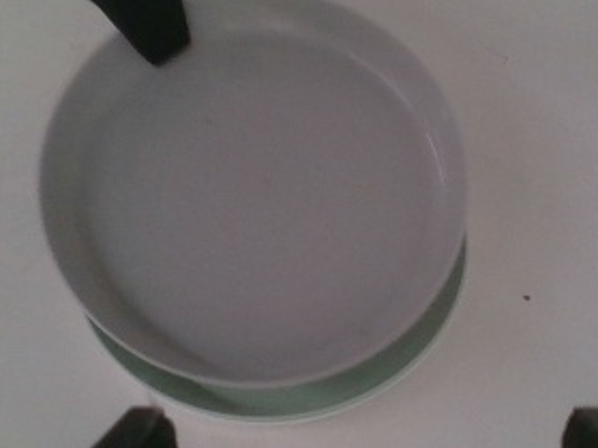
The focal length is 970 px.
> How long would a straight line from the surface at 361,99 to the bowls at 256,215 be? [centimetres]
About 8.2 centimetres apart.
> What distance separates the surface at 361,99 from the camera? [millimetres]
Depth: 490 millimetres.
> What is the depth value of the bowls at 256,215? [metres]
Approximately 0.468 metres.
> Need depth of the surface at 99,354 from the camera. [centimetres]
44.7 centimetres or so.
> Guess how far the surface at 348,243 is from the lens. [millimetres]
The surface at 348,243 sits about 459 millimetres away.
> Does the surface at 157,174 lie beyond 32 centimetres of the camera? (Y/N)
Y
